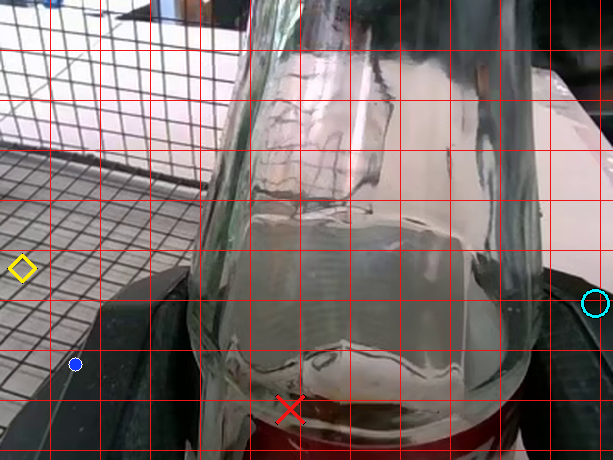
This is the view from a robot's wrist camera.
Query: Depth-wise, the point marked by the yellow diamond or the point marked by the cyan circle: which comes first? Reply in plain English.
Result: Pretty sure it's the point marked by the cyan circle.
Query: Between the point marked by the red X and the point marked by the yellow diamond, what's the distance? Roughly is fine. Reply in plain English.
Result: roughly 22 cm
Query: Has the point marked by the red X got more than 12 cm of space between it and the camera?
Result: no
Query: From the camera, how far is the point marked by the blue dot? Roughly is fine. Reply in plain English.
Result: It's roughly 7 cm from the lens.
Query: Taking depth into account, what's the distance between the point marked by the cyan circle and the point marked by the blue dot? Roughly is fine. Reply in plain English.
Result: 6 cm
